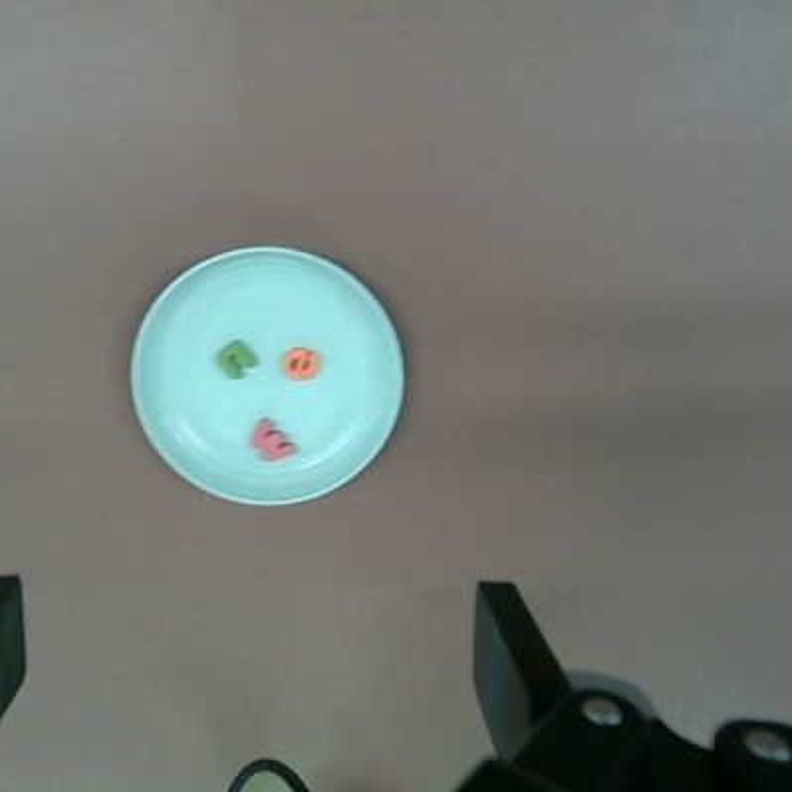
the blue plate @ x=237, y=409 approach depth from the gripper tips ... 16.8 in
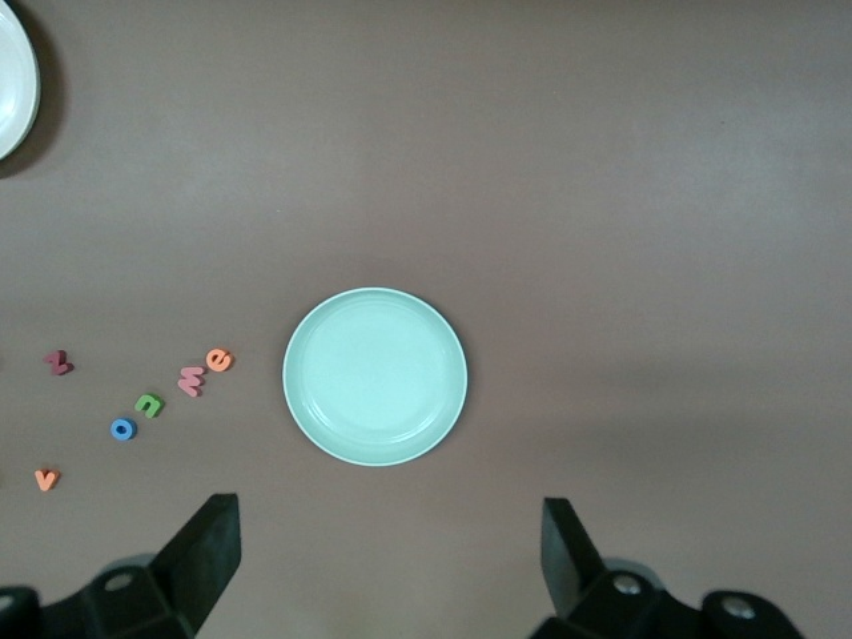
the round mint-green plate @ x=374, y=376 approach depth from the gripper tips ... 16.2 in
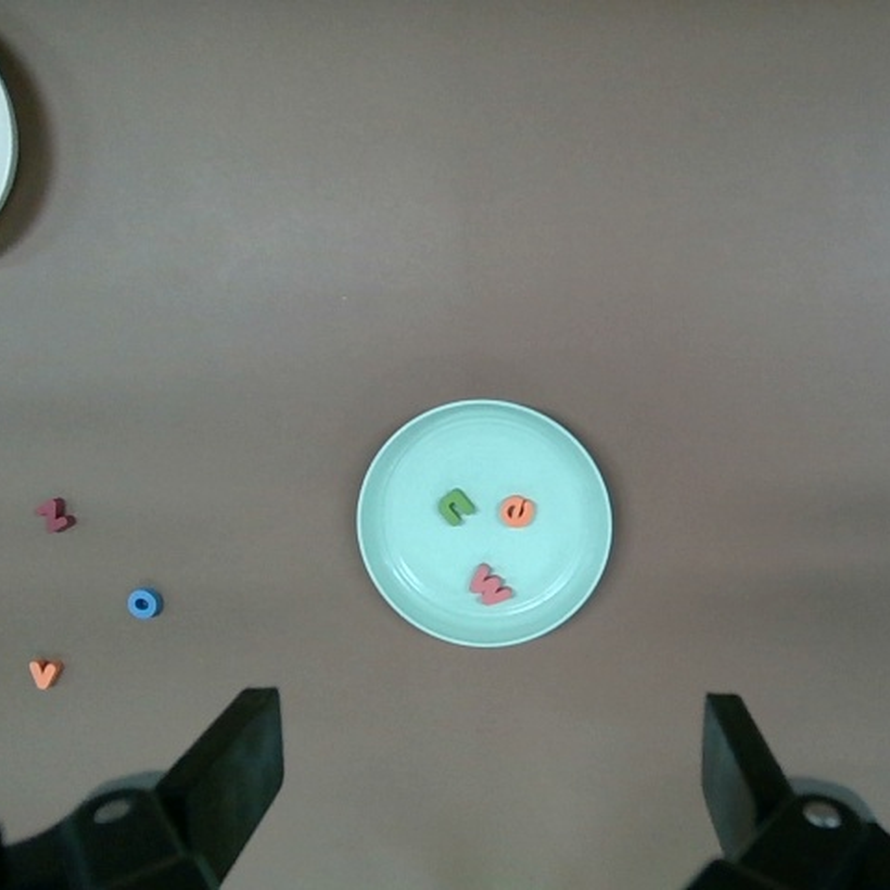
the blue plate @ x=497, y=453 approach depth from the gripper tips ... 16.1 in
